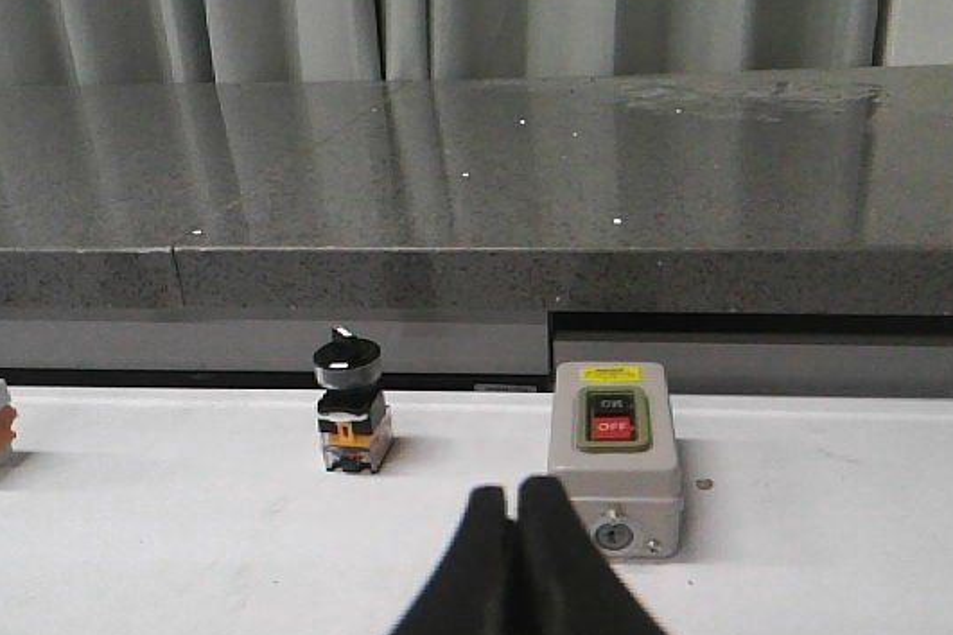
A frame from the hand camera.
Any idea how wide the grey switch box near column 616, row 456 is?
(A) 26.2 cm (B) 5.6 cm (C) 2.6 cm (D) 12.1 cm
B

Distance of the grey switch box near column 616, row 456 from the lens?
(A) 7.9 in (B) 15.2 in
B

